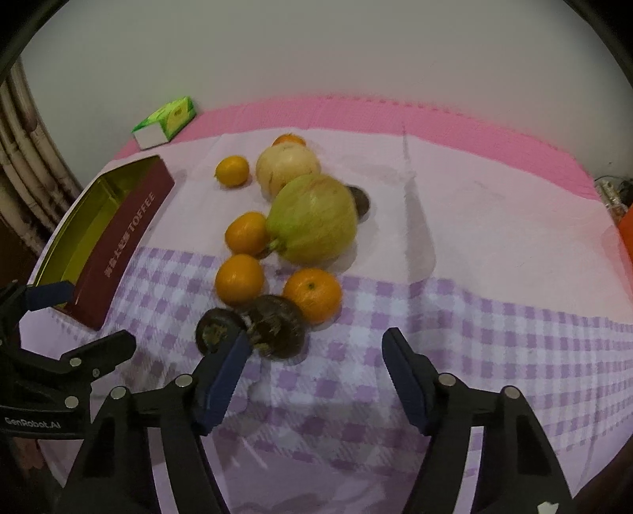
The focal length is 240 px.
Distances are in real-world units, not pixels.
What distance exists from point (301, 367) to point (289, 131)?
31.9cm

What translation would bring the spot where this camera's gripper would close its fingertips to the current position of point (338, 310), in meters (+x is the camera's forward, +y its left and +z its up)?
(0.040, -0.015, 0.008)

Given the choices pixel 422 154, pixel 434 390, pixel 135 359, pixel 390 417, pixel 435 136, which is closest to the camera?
pixel 434 390

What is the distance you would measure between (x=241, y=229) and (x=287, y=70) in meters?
0.387

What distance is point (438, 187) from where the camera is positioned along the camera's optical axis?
22.3cm

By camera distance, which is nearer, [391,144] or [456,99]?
[391,144]

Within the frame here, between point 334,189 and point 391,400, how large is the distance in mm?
139

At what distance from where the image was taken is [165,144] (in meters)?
0.384

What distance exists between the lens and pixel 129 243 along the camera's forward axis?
21.5 cm

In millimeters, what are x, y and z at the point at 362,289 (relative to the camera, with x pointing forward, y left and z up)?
(176, -34, -15)

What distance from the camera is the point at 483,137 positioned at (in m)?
0.293

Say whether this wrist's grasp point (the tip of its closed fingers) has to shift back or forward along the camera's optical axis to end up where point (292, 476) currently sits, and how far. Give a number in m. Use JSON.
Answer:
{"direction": "back", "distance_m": 0.020}

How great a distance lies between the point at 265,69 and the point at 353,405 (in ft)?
1.758

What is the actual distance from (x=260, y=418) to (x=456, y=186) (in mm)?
285

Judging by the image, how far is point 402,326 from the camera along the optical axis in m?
0.158

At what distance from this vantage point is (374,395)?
0.442 ft

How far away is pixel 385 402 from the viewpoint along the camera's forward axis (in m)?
0.131

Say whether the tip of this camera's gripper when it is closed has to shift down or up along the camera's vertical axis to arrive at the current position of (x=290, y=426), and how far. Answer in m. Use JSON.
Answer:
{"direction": "down", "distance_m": 0.061}

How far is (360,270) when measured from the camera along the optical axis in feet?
0.604

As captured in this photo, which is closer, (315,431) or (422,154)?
(315,431)

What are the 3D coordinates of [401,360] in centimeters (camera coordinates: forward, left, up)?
(8.8, -3.4, -3.6)

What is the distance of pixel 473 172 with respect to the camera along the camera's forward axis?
0.243 meters

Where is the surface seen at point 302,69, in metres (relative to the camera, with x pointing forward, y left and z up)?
(0.344, 0.025, 0.375)

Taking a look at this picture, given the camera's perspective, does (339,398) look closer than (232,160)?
Yes

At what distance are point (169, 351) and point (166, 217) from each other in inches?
6.49

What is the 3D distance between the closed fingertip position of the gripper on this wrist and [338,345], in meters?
0.033

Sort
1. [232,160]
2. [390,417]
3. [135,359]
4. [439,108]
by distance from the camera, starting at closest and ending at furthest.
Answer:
1. [390,417]
2. [135,359]
3. [232,160]
4. [439,108]
